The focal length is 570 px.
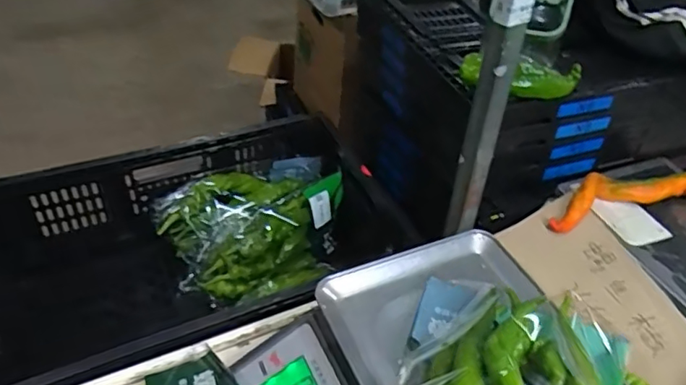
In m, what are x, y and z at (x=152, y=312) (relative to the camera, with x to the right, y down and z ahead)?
(-0.326, 0.206, 1.001)

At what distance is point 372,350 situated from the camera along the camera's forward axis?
573 mm

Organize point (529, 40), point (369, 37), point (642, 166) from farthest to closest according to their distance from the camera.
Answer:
point (369, 37) > point (642, 166) > point (529, 40)

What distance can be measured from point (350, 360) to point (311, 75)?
2.830ft

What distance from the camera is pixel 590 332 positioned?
0.567m

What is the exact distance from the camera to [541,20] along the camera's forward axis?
0.744 metres

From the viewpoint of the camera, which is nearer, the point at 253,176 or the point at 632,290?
the point at 632,290

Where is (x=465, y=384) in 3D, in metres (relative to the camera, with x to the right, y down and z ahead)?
(0.096, 0.150, 0.444)

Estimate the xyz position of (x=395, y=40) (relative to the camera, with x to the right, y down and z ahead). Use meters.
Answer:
(0.089, -0.255, 0.943)

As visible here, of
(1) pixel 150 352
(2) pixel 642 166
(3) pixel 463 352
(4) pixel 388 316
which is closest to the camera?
(3) pixel 463 352

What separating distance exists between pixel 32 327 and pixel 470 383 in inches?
32.58

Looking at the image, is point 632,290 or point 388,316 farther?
point 632,290

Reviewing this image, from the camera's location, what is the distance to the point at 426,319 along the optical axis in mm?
598

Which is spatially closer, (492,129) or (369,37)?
(492,129)

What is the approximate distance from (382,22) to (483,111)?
354 mm

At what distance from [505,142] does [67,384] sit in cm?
60.8

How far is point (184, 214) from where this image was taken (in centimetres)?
100.2

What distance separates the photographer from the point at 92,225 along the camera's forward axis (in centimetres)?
98.3

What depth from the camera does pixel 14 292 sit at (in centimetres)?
103.5

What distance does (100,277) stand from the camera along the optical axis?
1.056 meters

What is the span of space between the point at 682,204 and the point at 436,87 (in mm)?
399

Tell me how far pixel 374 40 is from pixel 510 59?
0.400m

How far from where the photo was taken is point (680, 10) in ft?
2.999
